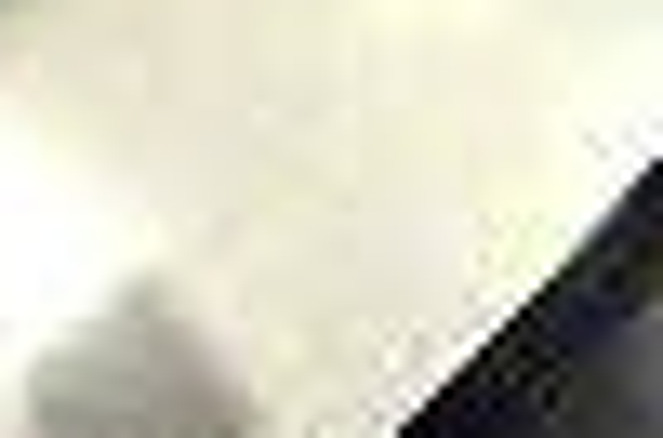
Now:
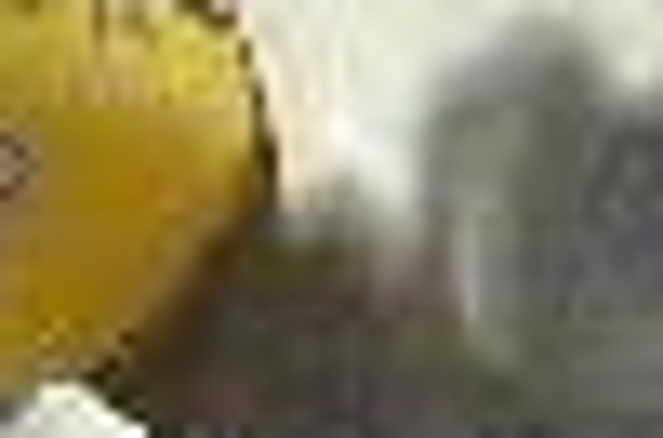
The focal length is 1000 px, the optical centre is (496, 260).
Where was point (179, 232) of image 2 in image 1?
out of view
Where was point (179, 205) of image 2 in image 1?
out of view
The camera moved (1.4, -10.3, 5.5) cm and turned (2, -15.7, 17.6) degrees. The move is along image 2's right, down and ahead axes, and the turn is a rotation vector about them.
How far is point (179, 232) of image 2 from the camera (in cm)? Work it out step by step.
In image 1: out of view, so can't triangulate
Depth by eye ≈ 10.4 cm
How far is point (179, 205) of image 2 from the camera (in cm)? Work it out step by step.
In image 1: out of view, so can't triangulate
Depth by eye ≈ 10.2 cm
